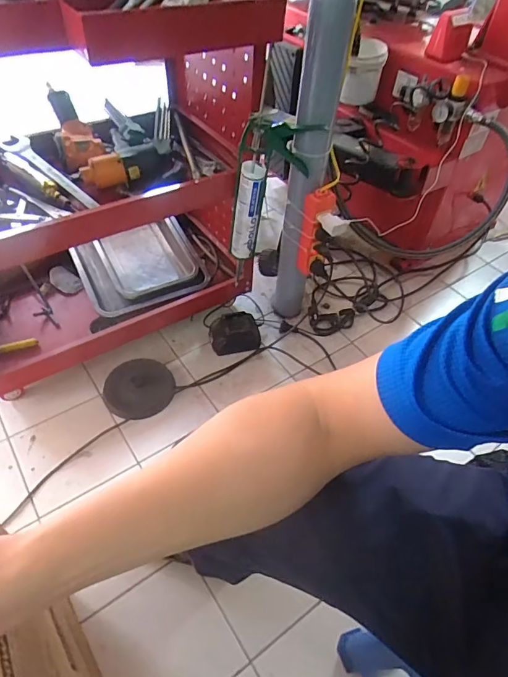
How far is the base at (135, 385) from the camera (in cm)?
100.0
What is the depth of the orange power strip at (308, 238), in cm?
96.6
